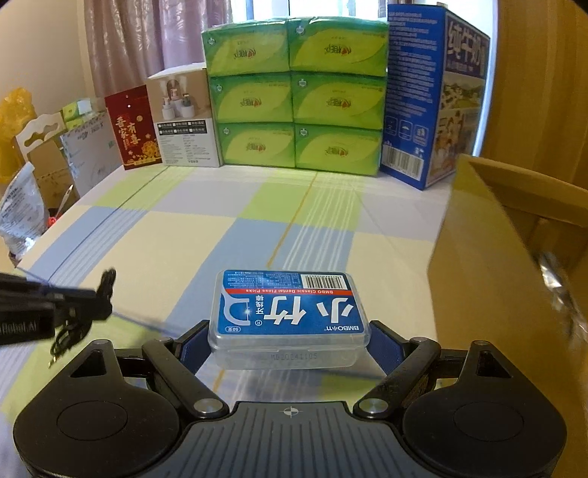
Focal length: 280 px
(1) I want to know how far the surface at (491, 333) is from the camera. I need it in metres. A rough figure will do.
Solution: 0.11 metres.
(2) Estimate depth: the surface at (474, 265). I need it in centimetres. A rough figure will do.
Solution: I'd say 15 centimetres.
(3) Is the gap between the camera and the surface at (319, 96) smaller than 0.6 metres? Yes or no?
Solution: yes
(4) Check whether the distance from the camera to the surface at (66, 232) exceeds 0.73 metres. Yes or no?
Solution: no
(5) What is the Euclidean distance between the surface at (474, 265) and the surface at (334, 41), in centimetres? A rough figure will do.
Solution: The distance is about 32 centimetres.
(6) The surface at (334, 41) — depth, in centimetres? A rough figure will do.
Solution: The depth is 30 centimetres.
